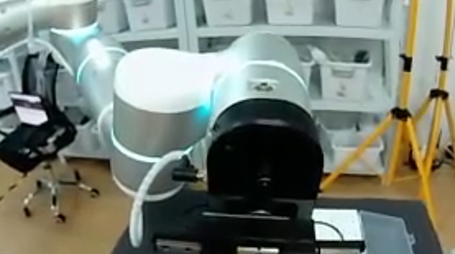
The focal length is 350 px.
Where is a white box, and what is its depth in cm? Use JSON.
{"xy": [227, 2], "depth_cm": 170.5}
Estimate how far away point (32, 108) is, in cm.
182.0
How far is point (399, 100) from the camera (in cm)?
166.5
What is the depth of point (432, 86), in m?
2.079
